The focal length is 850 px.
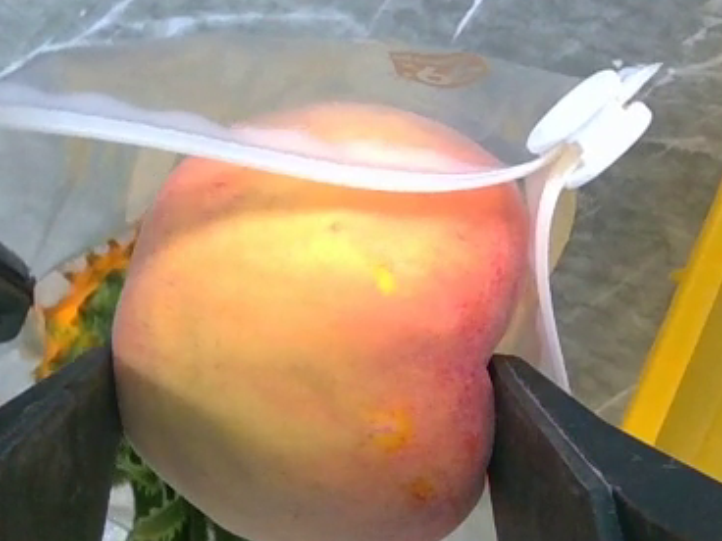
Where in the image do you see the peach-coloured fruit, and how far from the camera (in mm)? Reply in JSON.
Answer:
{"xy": [318, 347], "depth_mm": 119}

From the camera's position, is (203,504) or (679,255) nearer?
(203,504)

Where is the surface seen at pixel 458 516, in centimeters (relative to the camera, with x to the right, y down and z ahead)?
(1.5, 3.8, 13.1)

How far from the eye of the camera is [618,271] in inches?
14.82

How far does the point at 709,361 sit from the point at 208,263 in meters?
0.30

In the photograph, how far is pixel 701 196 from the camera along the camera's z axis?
1.243 ft

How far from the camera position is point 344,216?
0.404 ft

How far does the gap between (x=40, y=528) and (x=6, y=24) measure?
1.191 feet

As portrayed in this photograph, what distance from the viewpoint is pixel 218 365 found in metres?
0.12

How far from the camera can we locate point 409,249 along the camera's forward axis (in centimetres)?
12.3

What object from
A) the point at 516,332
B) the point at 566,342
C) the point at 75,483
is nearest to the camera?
the point at 75,483

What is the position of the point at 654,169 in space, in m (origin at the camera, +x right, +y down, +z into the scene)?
(0.131, -0.045, 0.381)

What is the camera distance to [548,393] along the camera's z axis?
119 mm

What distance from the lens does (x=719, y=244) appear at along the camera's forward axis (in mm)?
314

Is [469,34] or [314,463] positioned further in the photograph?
[469,34]

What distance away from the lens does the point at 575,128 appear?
0.14 meters

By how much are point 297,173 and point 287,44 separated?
281 millimetres
